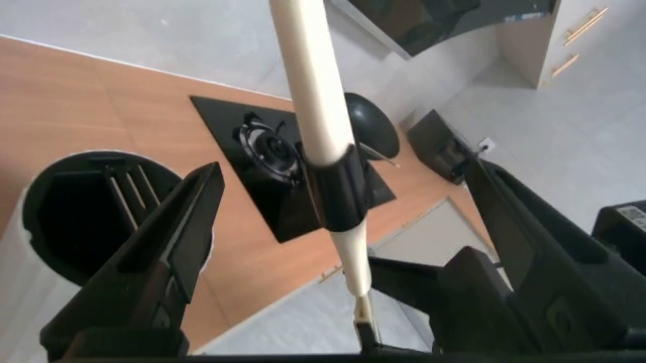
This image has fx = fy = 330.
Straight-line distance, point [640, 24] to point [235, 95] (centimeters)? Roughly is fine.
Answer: The real-world distance between point [640, 24] and point [235, 95] is approximately 184 cm.
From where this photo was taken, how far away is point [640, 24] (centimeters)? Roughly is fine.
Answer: The distance from the camera to point [640, 24] is 146 cm.
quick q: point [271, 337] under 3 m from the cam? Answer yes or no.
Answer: yes
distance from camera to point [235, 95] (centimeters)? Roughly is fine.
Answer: Point [235, 95] lies at roughly 82 cm from the camera.
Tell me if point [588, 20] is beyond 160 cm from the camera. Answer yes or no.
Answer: no
